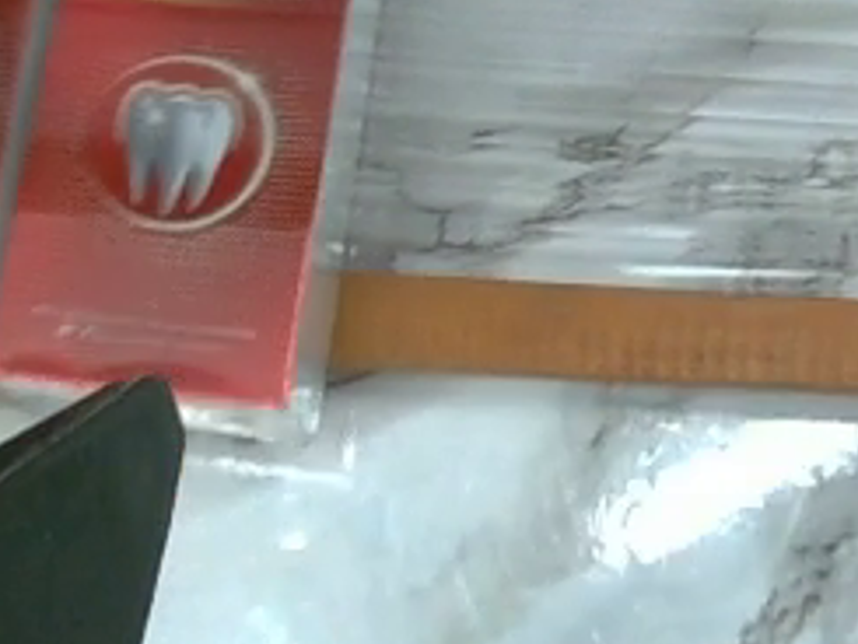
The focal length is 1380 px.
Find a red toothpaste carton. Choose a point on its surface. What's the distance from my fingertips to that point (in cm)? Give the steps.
Where the fingertips would meet: pixel (528, 459), depth ≈ 14.9 cm
Red toothpaste carton: pixel (176, 148), depth ≈ 25.3 cm
Ahead = object depth - fingertip depth = 25.3 - 14.9 = 10.4 cm
Right of the fingertips ≈ -7.0 cm
Down from the fingertips ≈ -4.4 cm
Straight-line distance = sqrt(ahead^2 + right^2 + down^2) = sqrt(10.4^2 + (-7.0)^2 + (-4.4)^2) = 13.3 cm
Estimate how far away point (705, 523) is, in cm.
30.7
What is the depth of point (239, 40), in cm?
25.9
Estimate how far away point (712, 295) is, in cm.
29.5
